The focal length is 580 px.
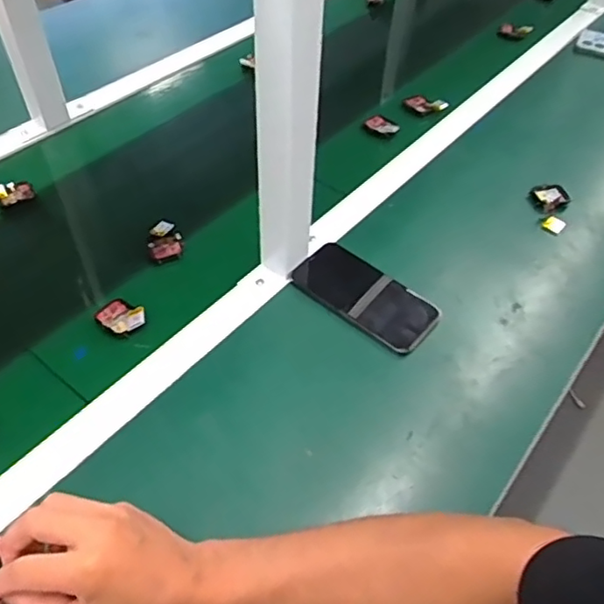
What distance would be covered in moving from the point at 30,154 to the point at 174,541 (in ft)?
2.145

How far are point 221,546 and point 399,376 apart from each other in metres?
0.237

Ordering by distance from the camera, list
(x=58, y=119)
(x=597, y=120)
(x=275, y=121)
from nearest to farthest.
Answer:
1. (x=275, y=121)
2. (x=58, y=119)
3. (x=597, y=120)

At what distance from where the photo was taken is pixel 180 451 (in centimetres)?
52.5

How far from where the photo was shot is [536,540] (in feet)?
1.263

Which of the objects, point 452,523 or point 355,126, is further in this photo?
point 355,126

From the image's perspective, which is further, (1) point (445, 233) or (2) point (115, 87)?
(2) point (115, 87)

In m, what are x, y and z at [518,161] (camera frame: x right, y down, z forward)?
(0.357, -0.232, 0.959)

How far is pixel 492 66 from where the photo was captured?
1030 mm

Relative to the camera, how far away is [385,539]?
39.9 centimetres

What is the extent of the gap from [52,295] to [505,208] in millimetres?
981

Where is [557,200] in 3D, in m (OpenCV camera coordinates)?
(0.313, -0.124, 0.714)

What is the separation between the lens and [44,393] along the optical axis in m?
0.544

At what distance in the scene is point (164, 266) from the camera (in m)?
0.645

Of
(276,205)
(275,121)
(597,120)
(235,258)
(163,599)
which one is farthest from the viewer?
(597,120)

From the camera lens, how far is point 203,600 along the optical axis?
38.8cm

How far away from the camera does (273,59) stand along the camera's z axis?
0.462m

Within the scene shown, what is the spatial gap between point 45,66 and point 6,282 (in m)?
0.639

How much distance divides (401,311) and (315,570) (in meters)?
0.285

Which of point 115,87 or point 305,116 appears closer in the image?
point 305,116

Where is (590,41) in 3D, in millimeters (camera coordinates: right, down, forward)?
(477, -431, 962)

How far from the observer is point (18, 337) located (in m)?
1.283

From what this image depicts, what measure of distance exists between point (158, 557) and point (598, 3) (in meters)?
1.134
